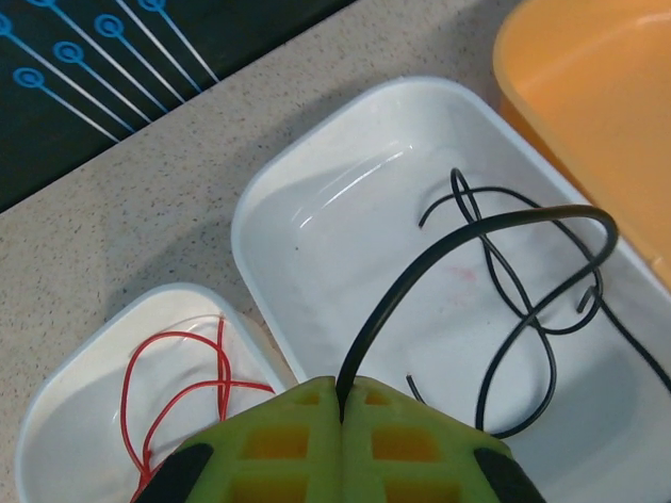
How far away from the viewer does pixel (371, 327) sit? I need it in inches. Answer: Estimated at 3.4 in.
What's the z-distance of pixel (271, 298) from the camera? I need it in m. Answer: Around 0.233 m.
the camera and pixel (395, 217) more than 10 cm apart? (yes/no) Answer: yes
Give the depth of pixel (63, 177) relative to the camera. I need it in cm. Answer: Maybe 38.8 cm.
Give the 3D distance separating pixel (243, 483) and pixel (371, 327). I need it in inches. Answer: Somewhere around 1.5 in.
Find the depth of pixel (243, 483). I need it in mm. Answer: Roughly 59 mm from the viewpoint.
